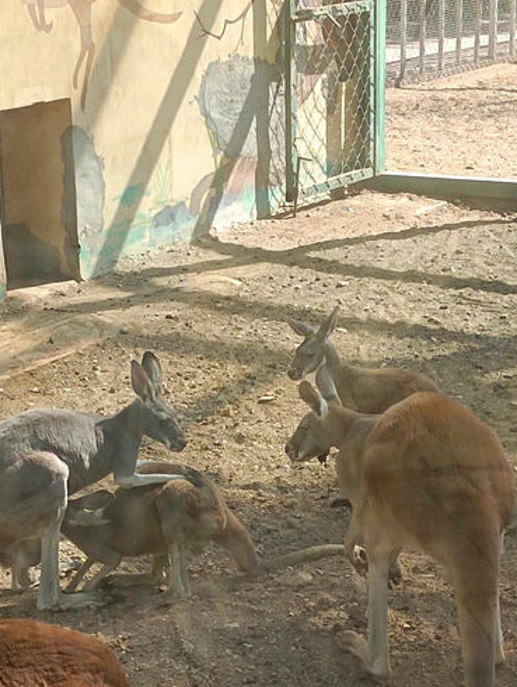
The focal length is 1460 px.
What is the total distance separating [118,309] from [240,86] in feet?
7.95

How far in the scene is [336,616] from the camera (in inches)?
189

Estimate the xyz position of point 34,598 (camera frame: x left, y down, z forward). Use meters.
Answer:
(0.78, 0.89, 5.05)

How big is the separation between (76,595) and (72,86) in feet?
14.4

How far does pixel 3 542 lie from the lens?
15.6ft

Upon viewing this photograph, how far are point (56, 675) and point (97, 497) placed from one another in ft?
6.40

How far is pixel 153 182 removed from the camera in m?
9.37

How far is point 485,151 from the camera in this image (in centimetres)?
1216

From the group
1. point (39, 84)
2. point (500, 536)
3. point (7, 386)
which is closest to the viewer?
point (500, 536)

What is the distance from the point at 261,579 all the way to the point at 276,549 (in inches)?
11.6

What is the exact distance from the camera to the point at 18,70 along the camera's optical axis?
8.19 meters

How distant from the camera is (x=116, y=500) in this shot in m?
4.98

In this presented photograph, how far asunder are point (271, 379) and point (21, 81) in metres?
2.39

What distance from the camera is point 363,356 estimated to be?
7.43 meters

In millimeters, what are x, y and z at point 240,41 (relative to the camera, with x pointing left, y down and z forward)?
(124, -2032, 9932)

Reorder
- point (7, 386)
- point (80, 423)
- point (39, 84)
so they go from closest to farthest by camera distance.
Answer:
point (80, 423)
point (7, 386)
point (39, 84)

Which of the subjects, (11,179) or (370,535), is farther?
(11,179)

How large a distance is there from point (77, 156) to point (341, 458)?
4.30m

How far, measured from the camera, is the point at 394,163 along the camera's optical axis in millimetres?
11885

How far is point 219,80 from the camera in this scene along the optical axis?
32.2 ft

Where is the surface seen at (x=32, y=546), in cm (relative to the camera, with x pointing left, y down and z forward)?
(77, 69, 494)

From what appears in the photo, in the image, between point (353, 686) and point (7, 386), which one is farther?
point (7, 386)
